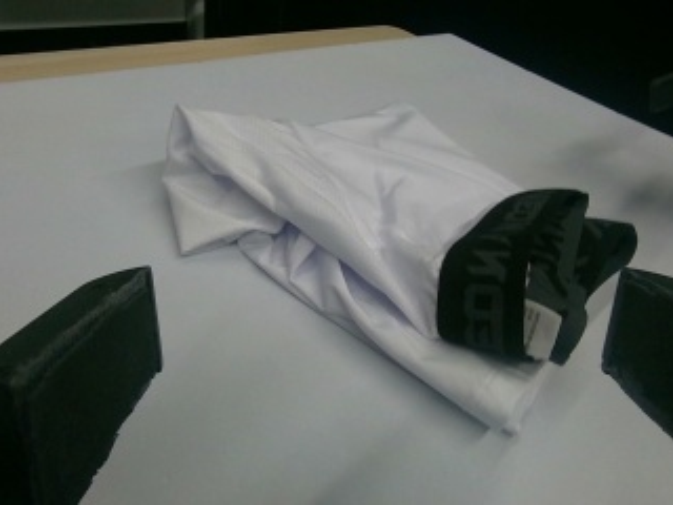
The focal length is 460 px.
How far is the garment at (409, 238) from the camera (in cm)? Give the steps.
Real size ≈ 22.1 cm
Endpoints: (177, 108), (579, 334)
Apparent size = √((579 − 177)² + (334 − 108)²) = 461 px
Distance = focal length × real size ÷ apparent size = 460 × 22.1 ÷ 461 = 22.1 cm
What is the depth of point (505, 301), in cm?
18.7
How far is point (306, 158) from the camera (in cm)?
26.2
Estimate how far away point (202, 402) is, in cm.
17.0
